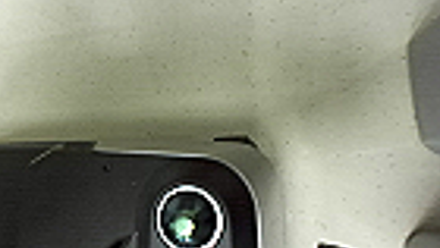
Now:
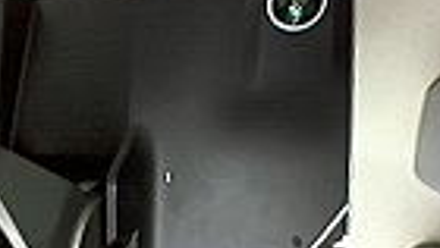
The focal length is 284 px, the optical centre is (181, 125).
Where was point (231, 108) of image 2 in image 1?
out of view
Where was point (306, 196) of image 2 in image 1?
out of view
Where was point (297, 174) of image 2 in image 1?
out of view
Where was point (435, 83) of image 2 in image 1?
[411, 240]
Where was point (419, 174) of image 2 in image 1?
out of view
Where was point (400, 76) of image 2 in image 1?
[369, 229]
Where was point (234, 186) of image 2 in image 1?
out of view
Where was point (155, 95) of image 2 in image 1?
out of view
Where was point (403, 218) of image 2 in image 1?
out of view
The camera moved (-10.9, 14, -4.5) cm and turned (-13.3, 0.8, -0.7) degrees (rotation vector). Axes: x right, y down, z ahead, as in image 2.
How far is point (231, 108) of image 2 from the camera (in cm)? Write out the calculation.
In image 1: out of view, so can't triangulate
Estimated depth ≈ 29.5 cm
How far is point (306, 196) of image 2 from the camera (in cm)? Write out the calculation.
In image 1: out of view, so can't triangulate
Estimated depth ≈ 27.9 cm
